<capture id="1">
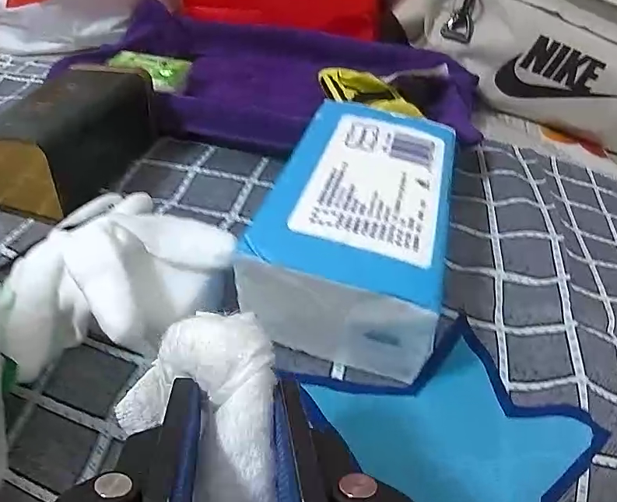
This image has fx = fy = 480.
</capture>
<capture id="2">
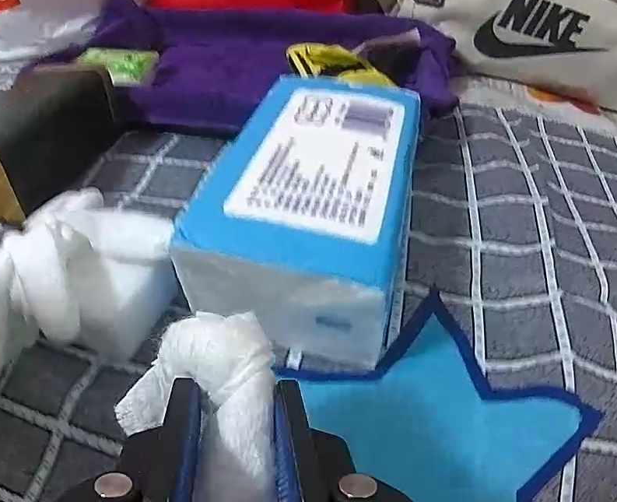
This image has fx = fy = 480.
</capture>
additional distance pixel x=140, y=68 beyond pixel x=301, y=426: 0.287 m.
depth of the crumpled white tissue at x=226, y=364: 0.113 m.
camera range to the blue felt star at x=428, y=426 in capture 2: 0.183 m.
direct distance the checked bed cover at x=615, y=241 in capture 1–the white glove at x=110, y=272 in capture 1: 0.360 m.
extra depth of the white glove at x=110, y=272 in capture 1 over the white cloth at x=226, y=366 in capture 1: 0.071 m.
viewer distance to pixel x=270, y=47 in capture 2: 0.459 m.
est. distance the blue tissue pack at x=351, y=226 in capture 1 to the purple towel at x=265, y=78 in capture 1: 0.296 m.
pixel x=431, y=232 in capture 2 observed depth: 0.269 m.
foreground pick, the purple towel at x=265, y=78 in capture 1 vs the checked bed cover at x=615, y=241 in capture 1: The checked bed cover.
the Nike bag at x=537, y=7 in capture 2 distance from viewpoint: 0.379 m.
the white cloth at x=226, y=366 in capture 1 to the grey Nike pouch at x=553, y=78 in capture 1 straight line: 0.462 m.
